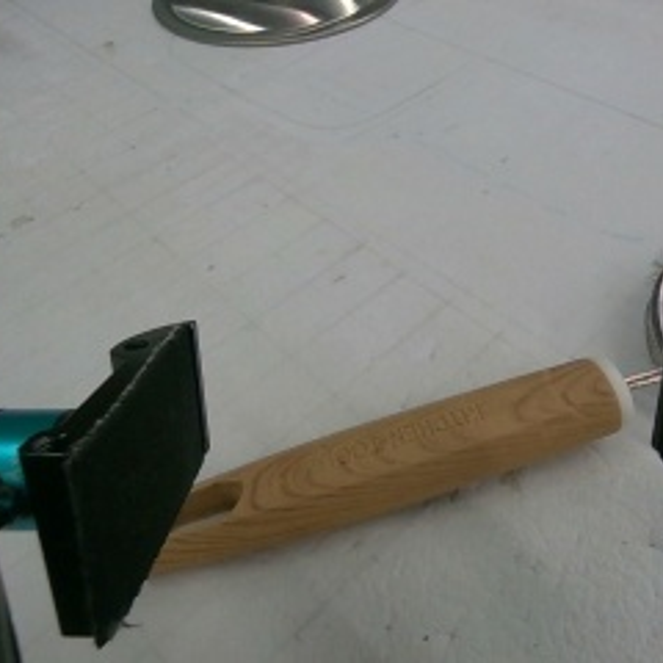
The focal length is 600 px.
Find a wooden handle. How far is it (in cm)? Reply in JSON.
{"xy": [404, 457], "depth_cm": 13.4}
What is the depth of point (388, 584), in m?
0.132
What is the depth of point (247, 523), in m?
0.131
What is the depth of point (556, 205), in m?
0.216
